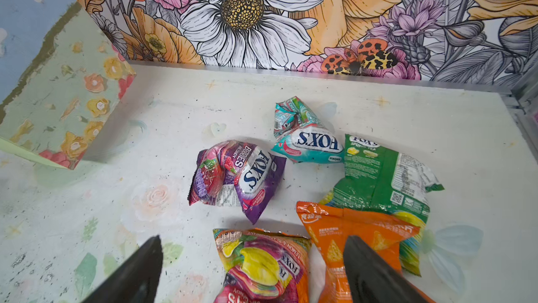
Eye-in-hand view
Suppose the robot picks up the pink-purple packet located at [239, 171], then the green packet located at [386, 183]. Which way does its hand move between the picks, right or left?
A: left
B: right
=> B
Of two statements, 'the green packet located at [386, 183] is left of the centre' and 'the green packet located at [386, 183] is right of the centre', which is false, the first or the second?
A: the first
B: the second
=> A
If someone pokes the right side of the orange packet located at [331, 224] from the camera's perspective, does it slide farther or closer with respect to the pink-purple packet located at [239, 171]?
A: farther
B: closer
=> B
